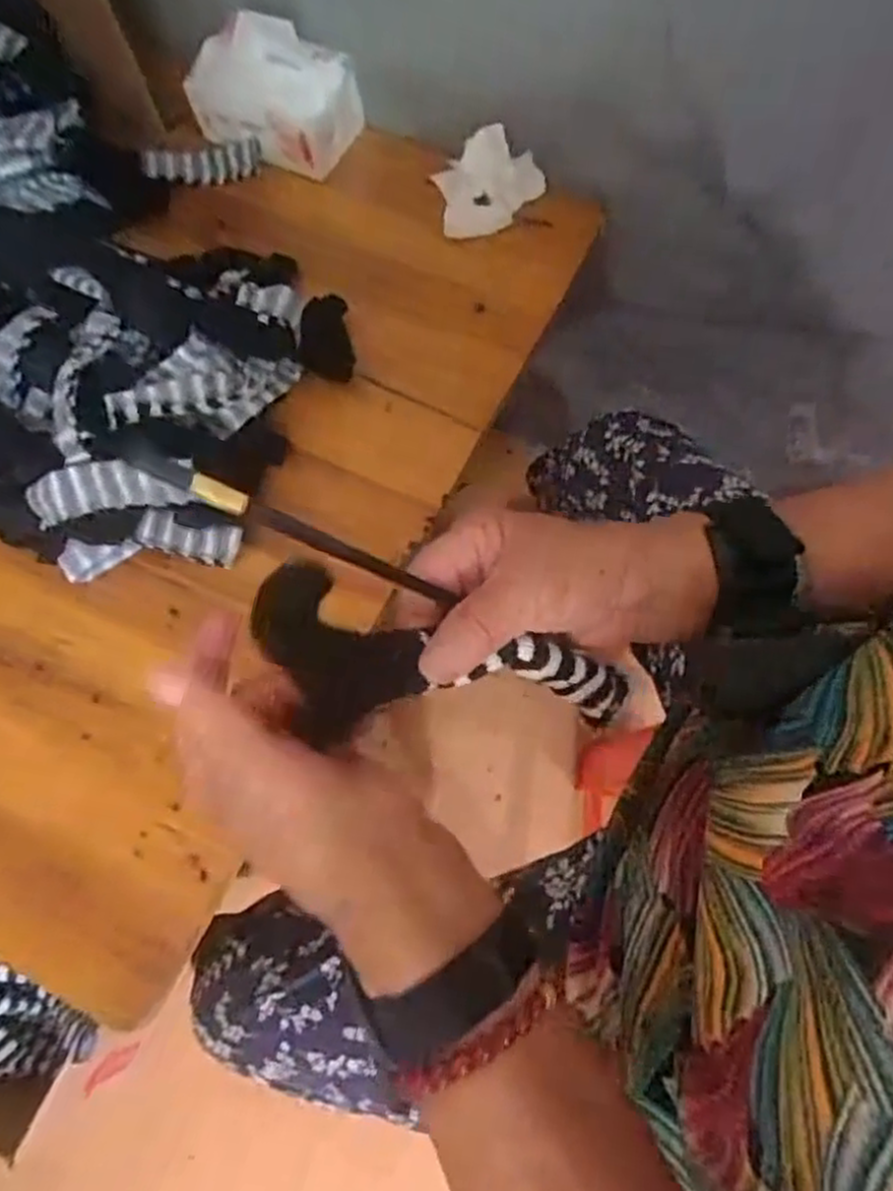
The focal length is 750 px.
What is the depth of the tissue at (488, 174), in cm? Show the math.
Opposite edges: (443, 234), (532, 154)
True size ≈ 11.0 cm
Apparent size = sqrt((532 - 443)^2 + (234 - 154)^2) = 120 px
Depth = focal length * true size / apparent size = 750 * 11.0 / 120 = 68.8 cm
